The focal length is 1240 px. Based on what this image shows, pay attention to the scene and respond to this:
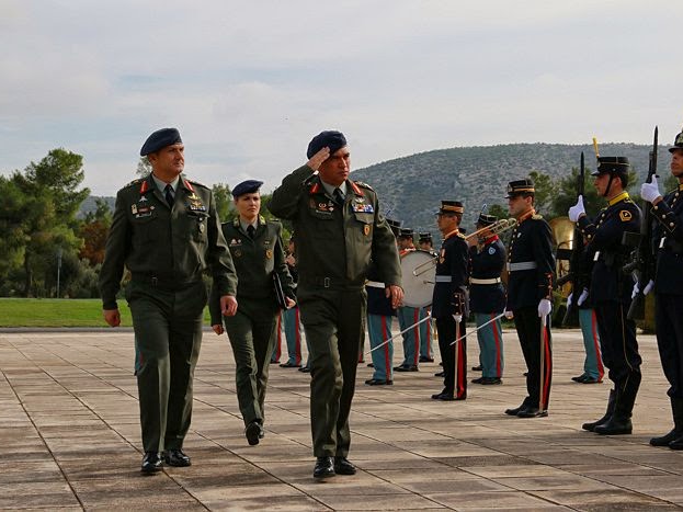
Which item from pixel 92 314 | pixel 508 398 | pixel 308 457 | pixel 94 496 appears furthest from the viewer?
pixel 92 314

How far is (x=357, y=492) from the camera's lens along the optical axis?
7.01 m

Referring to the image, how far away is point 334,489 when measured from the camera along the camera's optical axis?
7.11m

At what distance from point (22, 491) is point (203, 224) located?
2.11 m

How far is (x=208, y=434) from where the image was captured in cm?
967

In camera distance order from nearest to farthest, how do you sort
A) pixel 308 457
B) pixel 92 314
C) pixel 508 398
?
pixel 308 457 < pixel 508 398 < pixel 92 314

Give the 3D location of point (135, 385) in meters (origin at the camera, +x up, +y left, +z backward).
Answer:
(-1.51, 2.40, -14.48)

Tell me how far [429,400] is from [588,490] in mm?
5564

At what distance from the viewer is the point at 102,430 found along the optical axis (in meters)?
9.94

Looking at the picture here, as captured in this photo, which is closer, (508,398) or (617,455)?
(617,455)

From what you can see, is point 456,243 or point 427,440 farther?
point 456,243

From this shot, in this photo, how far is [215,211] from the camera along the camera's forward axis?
839 cm

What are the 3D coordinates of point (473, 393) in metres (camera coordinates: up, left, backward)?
(-1.49, -1.43, -13.53)

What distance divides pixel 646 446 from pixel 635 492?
210 cm

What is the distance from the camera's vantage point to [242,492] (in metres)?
7.00

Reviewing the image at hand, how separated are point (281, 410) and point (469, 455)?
11.3 ft

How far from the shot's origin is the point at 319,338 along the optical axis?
7664 mm

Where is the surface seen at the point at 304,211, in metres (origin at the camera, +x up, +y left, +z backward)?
(0.28, 0.23, -7.83)

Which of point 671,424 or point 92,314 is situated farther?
point 92,314

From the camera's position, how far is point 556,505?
6580mm

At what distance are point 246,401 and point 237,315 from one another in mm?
711

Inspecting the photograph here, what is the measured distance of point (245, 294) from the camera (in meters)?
9.56

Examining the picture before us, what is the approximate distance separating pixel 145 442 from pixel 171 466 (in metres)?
0.36
